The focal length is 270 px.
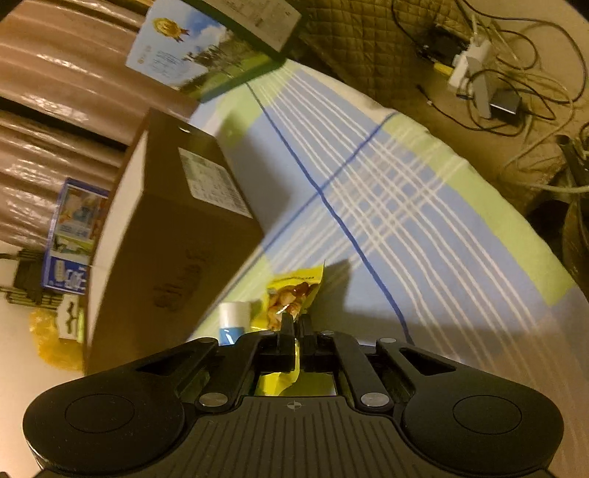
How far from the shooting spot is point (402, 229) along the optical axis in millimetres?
164

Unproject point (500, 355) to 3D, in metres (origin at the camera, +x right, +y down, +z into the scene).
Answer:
(0.105, 0.052, 0.105)

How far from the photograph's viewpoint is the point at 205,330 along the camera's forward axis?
0.299 m

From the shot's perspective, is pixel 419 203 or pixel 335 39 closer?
pixel 419 203

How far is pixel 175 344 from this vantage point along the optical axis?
0.324m

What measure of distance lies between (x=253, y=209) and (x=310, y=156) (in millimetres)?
82

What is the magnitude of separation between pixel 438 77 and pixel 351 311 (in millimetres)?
590

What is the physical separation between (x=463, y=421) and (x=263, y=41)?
16.03 inches

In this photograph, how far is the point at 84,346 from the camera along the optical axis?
33.8 centimetres

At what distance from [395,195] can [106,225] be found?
468 millimetres

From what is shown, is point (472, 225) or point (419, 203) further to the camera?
point (419, 203)

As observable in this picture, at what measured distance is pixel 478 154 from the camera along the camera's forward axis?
16.09 inches

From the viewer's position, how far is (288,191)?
0.816 ft

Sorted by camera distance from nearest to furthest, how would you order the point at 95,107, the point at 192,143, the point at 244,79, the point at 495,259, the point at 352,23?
the point at 495,259 < the point at 192,143 < the point at 244,79 < the point at 352,23 < the point at 95,107

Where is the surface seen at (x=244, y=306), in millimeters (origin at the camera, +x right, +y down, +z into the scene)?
(-44, 46, 238)

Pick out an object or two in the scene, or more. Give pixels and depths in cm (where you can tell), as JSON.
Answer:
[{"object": "brown box", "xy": [172, 235], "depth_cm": 20.7}, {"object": "yellow snack packet", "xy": [290, 294]}]

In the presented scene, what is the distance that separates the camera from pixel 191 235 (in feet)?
0.707

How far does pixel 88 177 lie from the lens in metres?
1.275
